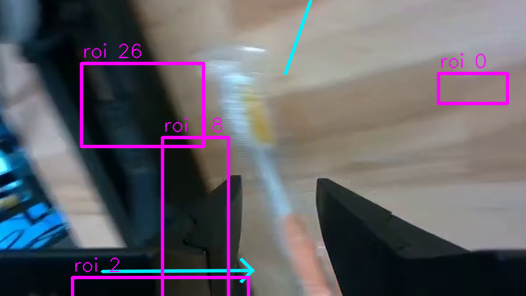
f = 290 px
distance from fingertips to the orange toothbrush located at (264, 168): 1.0 inches
